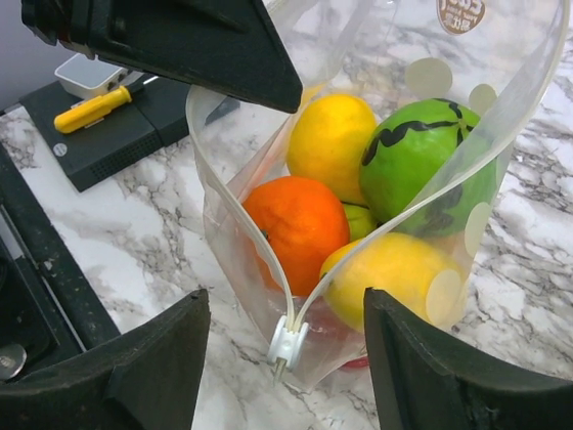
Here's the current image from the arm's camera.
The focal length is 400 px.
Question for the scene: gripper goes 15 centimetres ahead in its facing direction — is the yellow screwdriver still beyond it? Yes
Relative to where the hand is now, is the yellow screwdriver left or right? Left
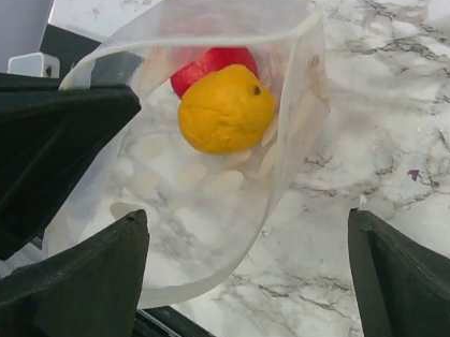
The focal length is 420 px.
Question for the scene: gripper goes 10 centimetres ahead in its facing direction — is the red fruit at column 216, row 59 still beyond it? Yes
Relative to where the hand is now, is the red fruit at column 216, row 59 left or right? Left
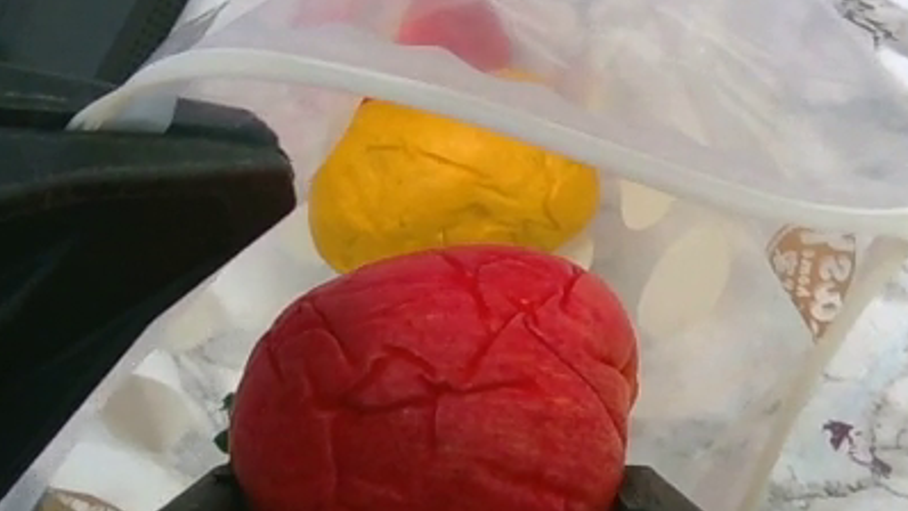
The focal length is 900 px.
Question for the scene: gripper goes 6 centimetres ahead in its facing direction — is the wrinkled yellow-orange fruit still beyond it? Yes
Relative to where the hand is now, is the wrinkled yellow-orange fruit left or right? Left
